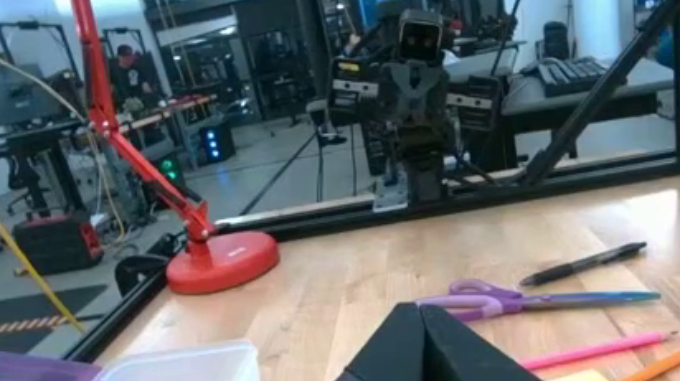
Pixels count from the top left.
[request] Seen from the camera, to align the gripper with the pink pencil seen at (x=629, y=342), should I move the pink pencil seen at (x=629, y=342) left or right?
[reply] left
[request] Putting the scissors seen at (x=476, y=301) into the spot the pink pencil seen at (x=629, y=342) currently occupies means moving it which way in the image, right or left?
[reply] right
